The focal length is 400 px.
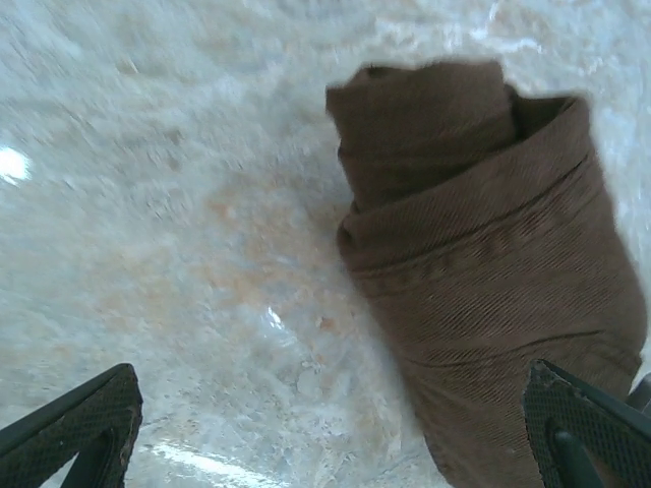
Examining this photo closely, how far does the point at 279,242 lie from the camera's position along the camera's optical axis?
0.673 feet

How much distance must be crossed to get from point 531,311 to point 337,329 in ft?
0.341

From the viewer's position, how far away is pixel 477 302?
13.9 centimetres

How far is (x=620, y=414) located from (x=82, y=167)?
7.53 inches

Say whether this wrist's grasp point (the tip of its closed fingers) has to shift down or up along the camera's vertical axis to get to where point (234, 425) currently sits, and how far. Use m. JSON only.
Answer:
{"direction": "down", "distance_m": 0.051}

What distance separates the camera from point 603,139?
365 mm

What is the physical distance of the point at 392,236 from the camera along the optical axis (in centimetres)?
14.1

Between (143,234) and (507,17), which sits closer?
(143,234)

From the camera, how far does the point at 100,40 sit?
0.172 metres

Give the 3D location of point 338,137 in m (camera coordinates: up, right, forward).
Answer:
(0.063, 0.008, 0.227)

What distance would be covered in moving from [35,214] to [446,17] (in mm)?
276

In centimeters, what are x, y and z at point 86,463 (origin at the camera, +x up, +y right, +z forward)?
(-4.5, -4.9, 8.2)

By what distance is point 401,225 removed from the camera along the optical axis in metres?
0.137

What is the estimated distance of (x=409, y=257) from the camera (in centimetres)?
13.9

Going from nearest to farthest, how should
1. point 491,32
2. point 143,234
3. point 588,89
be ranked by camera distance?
point 143,234 < point 491,32 < point 588,89

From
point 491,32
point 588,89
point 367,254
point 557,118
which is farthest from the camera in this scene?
point 588,89

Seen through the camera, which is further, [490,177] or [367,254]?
[367,254]

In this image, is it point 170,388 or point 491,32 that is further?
point 491,32

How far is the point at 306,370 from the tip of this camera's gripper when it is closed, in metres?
0.117

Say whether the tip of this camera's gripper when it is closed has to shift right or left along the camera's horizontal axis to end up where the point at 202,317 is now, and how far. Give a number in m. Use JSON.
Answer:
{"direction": "left", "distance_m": 0.058}

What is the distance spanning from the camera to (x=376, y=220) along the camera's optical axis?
0.142 metres

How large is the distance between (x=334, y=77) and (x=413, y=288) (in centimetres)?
14.3

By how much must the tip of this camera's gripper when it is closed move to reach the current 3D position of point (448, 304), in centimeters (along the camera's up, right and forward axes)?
(1.3, 4.3, 4.6)

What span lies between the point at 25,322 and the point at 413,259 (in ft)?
0.491

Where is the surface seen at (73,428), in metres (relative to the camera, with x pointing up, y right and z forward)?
(-0.033, -0.046, 0.072)

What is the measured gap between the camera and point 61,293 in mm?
159

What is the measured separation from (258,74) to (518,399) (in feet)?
0.635
